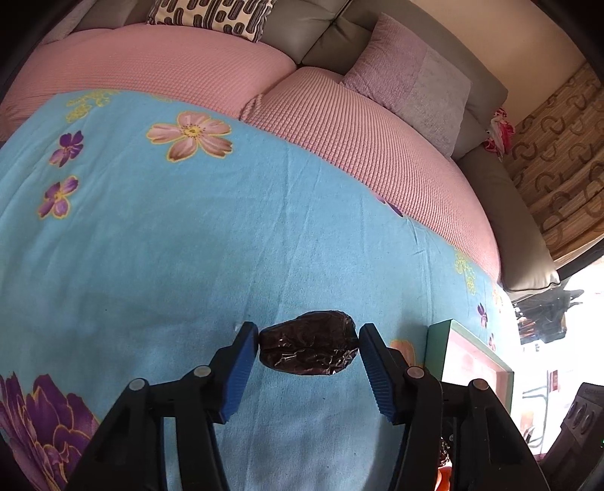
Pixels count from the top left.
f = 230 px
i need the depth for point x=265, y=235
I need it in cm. about 18.0 cm
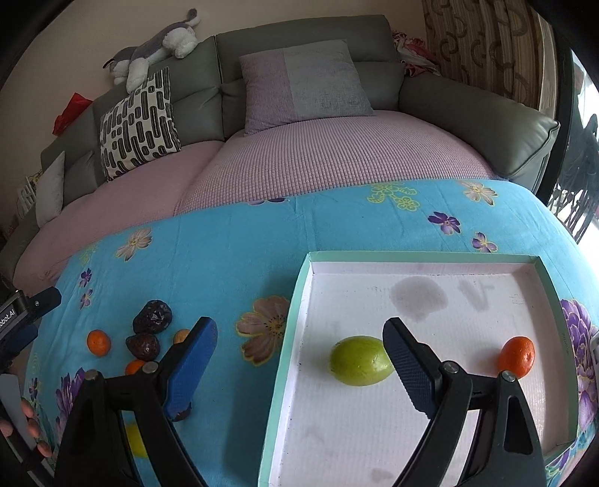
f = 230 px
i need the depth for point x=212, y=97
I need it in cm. about 72.8 cm
